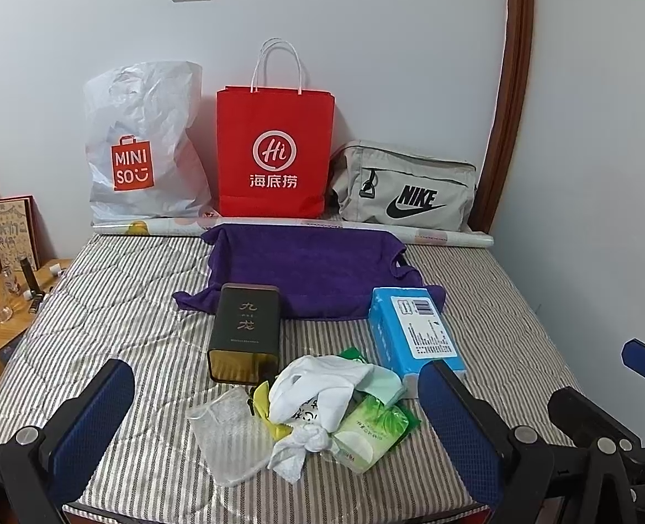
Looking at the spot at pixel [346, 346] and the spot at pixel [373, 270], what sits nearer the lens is the spot at pixel [346, 346].
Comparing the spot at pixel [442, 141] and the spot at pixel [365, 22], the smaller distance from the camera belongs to the spot at pixel [365, 22].
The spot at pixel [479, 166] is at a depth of 34.6 inches.
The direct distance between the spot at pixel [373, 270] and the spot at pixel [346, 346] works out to 7.5 inches.
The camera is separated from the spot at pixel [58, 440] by 2.1 inches.
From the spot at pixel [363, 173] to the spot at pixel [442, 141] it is 11.4 inches.
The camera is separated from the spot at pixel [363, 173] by 27.9 inches.
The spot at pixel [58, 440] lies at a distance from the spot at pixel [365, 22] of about 32.6 inches.
